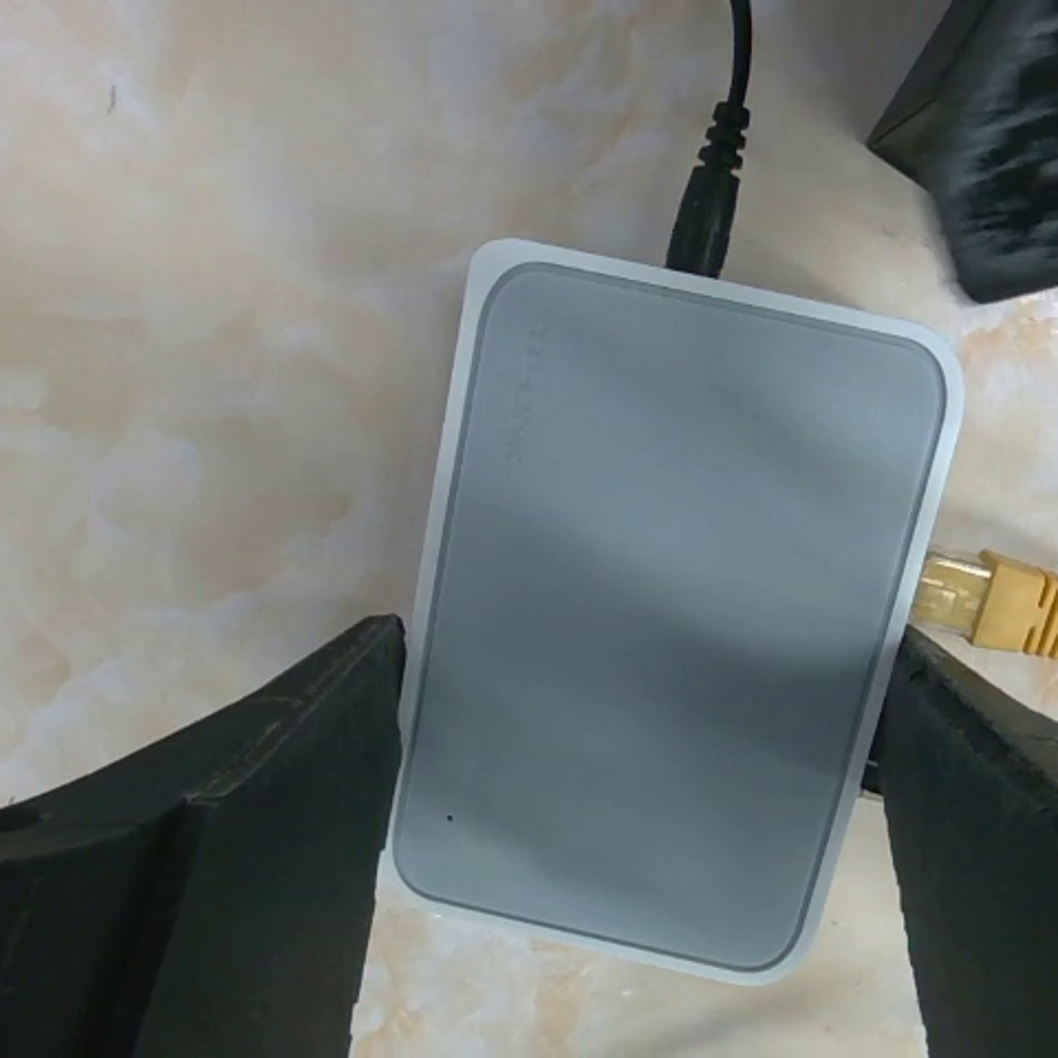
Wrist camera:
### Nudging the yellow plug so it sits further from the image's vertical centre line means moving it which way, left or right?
right

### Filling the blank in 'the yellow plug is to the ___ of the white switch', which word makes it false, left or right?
left

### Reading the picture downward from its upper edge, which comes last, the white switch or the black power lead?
the white switch

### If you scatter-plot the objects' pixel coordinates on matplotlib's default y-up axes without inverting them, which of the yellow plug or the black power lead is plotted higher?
the yellow plug

